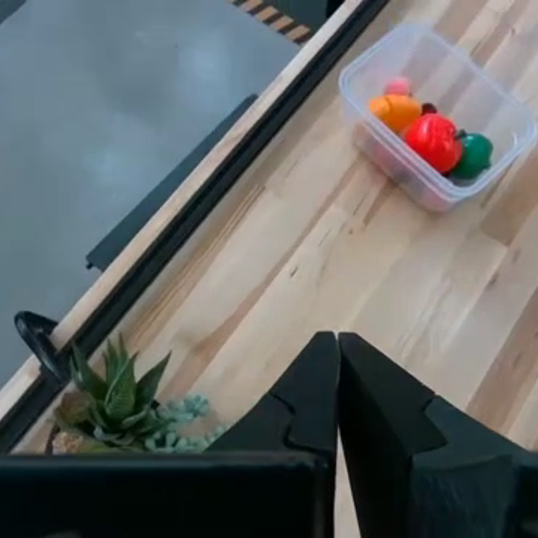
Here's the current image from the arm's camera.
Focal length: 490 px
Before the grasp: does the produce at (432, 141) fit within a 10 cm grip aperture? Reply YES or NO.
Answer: YES
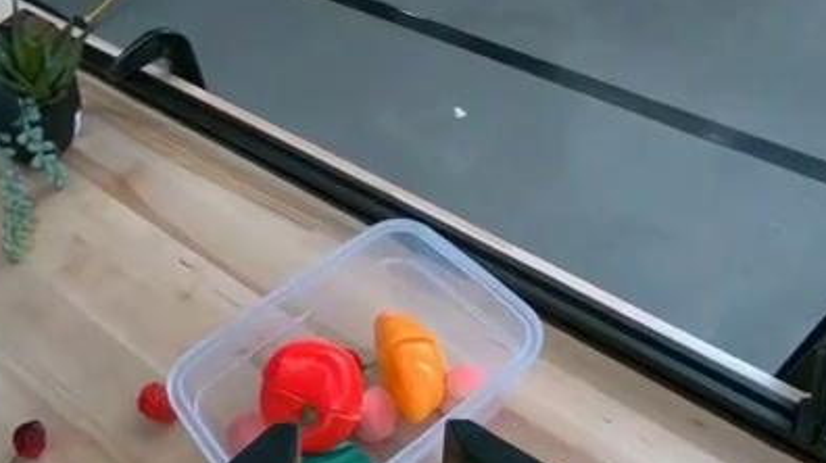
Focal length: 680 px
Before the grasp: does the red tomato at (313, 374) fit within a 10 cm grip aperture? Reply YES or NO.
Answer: YES
